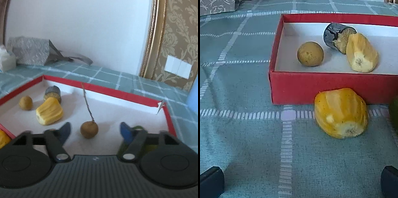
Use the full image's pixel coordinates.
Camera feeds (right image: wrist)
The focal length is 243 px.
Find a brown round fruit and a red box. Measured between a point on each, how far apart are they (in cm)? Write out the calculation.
Brown round fruit: pixel (310, 53), depth ~ 25.7 cm
Red box: pixel (297, 89), depth ~ 20.7 cm
Gap in the image plane ~ 4.5 cm
Depth gap = 25.7 - 20.7 = 5.0 cm
Distance = sqrt(gap in the image plane**2 + depth gap**2) = sqrt(4.5**2 + 5.0**2) = 6.7 cm
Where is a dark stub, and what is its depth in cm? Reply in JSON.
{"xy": [336, 37], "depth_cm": 28.4}
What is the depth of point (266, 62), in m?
0.293
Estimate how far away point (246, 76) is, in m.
0.262
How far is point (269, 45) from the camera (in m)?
0.335
